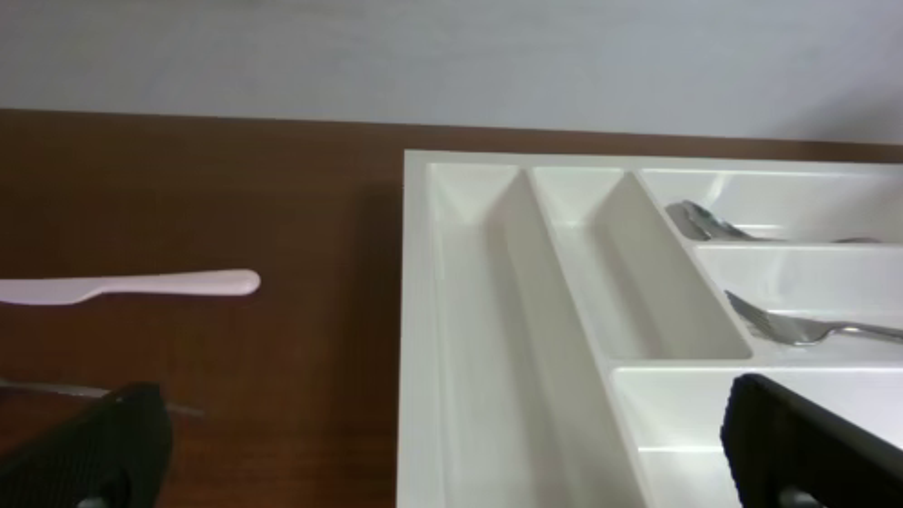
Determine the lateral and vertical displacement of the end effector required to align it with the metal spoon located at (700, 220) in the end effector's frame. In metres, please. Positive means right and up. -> [+0.191, -0.139]
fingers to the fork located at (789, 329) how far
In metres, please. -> 0.351
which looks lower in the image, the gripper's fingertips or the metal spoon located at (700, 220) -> the gripper's fingertips
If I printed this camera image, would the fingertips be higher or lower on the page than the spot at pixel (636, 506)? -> higher
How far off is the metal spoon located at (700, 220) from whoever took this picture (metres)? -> 0.449
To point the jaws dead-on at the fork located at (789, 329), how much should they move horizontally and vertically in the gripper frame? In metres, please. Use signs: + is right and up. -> [+0.214, -0.163]
